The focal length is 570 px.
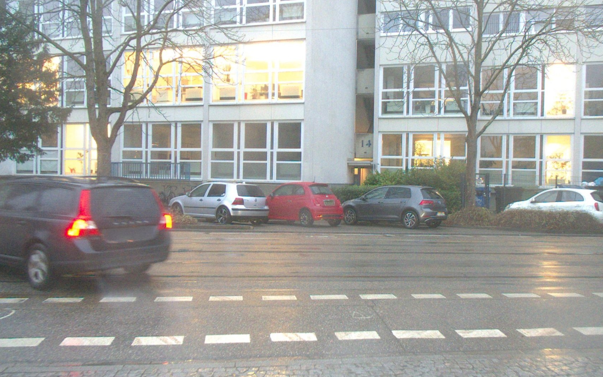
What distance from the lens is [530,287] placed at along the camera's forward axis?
8.79 metres

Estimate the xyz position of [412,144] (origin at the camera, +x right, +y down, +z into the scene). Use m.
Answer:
(6.42, -2.42, 32.89)

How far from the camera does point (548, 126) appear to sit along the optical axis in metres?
31.7

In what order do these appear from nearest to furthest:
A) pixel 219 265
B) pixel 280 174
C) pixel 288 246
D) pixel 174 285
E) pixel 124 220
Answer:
pixel 124 220
pixel 174 285
pixel 219 265
pixel 288 246
pixel 280 174

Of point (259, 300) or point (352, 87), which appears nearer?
point (259, 300)

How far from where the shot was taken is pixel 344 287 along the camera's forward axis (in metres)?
8.71

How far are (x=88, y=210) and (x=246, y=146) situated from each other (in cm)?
2585

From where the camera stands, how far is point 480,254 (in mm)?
12699

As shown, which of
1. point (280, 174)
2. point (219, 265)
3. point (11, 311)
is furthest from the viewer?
point (280, 174)

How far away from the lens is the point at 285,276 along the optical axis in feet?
31.1

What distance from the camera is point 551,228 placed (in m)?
19.0

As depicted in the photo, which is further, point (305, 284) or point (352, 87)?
point (352, 87)

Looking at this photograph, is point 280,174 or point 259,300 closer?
point 259,300

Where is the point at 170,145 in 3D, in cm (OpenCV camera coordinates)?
(-795, -251, 3508)

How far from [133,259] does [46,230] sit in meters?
1.20

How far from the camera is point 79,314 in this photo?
7206 millimetres

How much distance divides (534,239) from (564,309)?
10193 millimetres

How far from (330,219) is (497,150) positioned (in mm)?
21100

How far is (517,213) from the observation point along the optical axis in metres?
20.3

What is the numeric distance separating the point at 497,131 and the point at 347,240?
68.2ft

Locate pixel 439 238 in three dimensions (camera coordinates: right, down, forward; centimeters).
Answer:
(403, 139, 1657)

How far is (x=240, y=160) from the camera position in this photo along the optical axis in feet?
94.6

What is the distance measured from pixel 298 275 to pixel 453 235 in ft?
32.0
